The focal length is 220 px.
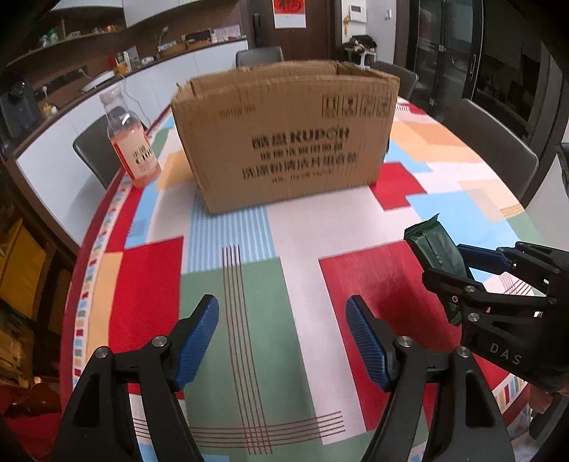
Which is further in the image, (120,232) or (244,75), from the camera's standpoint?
(120,232)

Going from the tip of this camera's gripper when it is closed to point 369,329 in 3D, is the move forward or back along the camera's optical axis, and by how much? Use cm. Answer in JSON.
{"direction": "back", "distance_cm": 4.7}

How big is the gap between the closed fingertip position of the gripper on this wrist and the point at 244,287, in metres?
0.09

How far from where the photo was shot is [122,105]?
225 millimetres

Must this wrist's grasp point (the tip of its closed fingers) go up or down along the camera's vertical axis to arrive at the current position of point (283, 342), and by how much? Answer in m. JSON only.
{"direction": "down", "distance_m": 0.053}

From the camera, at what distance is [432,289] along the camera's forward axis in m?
0.14

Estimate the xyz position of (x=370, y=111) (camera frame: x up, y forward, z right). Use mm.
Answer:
(138, 187, 93)

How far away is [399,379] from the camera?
0.178ft

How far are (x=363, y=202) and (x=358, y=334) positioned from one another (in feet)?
0.69

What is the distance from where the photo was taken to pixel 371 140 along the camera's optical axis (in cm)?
22.0

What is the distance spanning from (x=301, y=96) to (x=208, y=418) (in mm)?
296

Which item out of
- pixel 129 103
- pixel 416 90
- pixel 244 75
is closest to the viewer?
pixel 244 75

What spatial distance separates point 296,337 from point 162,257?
0.589 ft

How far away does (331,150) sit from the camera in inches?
8.77

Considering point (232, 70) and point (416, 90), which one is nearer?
point (232, 70)

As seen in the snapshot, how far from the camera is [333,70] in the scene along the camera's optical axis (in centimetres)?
25.6

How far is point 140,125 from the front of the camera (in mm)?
270

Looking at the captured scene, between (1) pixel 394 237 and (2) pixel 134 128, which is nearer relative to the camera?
(1) pixel 394 237

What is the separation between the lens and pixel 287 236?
24.3 centimetres

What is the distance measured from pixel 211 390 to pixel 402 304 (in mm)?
194

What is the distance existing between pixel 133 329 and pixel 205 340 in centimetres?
15.8

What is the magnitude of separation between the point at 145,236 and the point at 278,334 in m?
0.22

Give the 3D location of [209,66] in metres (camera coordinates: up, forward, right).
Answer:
(1.517, 1.363, -0.631)

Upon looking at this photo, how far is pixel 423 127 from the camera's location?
427 millimetres

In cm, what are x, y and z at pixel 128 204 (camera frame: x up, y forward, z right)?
(6.4, 30.6, -26.6)

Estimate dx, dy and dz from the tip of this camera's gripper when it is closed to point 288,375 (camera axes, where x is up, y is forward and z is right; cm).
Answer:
(-7.6, 2.7, 0.5)

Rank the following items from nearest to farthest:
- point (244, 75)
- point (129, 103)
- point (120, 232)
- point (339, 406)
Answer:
point (339, 406) → point (244, 75) → point (120, 232) → point (129, 103)
